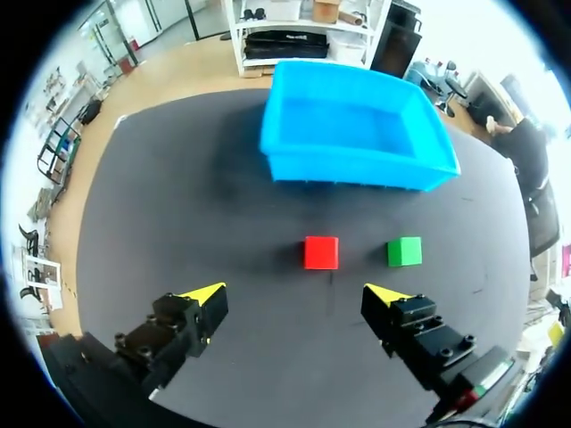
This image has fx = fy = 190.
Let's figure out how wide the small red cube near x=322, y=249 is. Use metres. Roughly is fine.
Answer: Approximately 0.03 metres.
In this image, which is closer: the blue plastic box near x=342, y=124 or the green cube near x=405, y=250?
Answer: the green cube
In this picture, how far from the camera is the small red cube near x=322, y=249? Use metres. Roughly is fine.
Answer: That's 0.17 metres.
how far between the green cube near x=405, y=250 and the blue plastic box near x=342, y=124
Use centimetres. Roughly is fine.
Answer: roughly 19 centimetres
